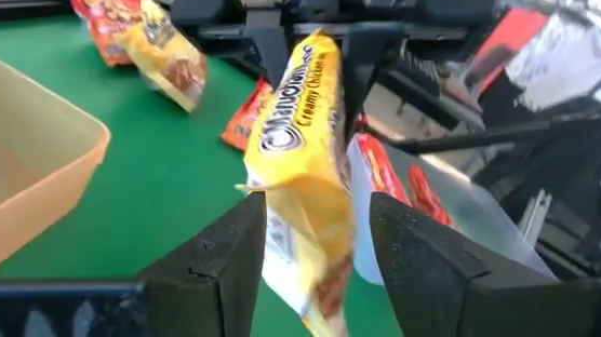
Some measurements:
forward distance from the gripper tips along the gripper's axis to the packet at 305,153 (inches): 0.4
claw alignment to the packet at 305,153 (inches; positive means left and down): 0.2, -0.5
